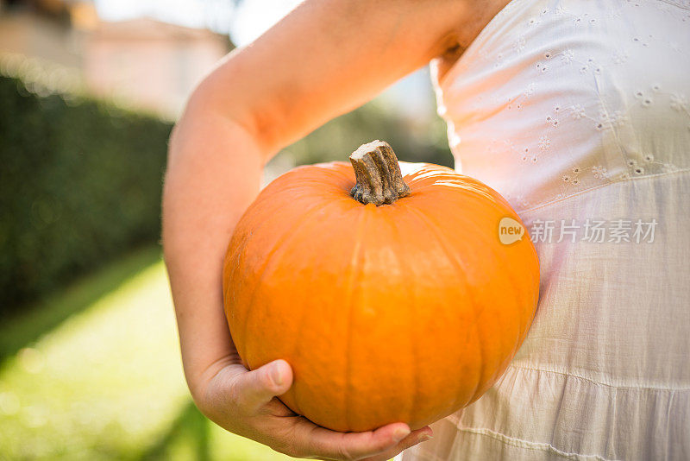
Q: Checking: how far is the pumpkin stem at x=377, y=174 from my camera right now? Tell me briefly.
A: Maybe 53.9 cm.
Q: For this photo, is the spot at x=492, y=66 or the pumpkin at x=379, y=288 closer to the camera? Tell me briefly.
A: The pumpkin at x=379, y=288.
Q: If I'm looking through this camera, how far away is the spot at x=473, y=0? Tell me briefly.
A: The camera is 57.1 cm from the spot at x=473, y=0.
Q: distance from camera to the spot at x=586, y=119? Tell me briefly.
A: The camera is 50.8 cm from the spot at x=586, y=119.
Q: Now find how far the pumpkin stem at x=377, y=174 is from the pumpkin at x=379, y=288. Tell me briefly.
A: Around 11.5 cm.
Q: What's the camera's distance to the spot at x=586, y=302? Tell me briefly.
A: I'd estimate 52.3 cm.
